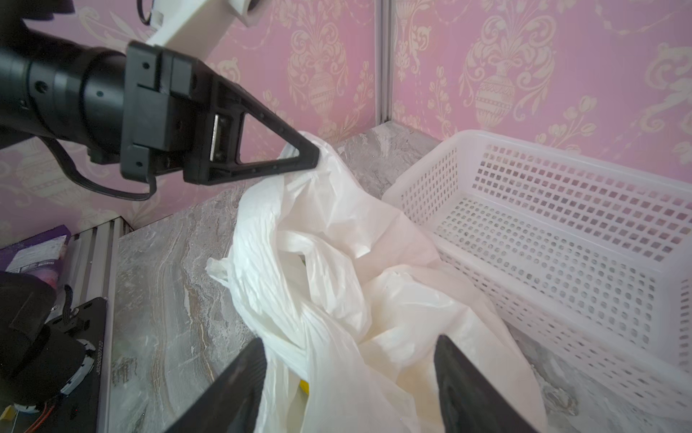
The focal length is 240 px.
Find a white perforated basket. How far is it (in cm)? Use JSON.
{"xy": [580, 226], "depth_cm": 36.7}
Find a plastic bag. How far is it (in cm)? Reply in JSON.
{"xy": [347, 293], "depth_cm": 16.1}
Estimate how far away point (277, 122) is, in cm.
16.9
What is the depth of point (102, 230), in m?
0.491
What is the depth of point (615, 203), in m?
0.329
